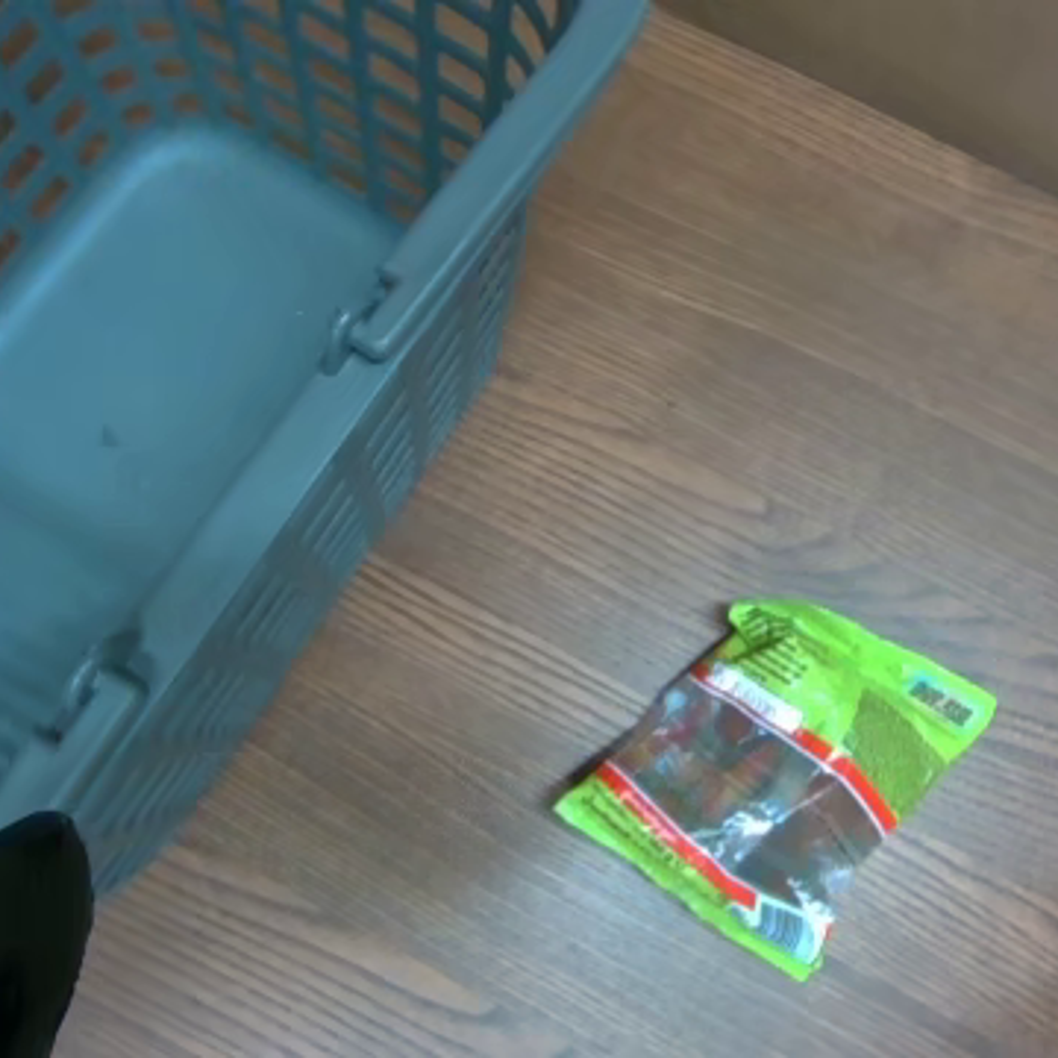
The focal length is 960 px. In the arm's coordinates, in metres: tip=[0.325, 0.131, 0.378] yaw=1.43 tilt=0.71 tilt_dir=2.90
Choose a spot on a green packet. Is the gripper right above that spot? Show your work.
Green packet: pixel (797, 739)
Spot straight below the gripper: (510, 796)
Offset right in the image ≈ 0.132 m
Offset up in the image ≈ 0.027 m
Image right, in the arm's axes = (cos(yaw), sin(yaw)) = (cos(1.43), sin(1.43)) = (0.140, 0.990)
Image up, in the arm's axes = (-sin(yaw), cos(yaw)) = (-0.990, 0.140)
Move = offset right · image right + offset up · image up = 0.132 · (0.140, 0.990) + 0.027 · (-0.990, 0.140) = (-0.008, 0.134) m
New position = tip + move = (0.325, 0.131) + (-0.008, 0.134) = (0.317, 0.265) m
Length of the move = √((-0.008)² + 0.134²) = 0.134 m
Lined up (within 0.02 m)? 0.134 ≥ 0.02, so no
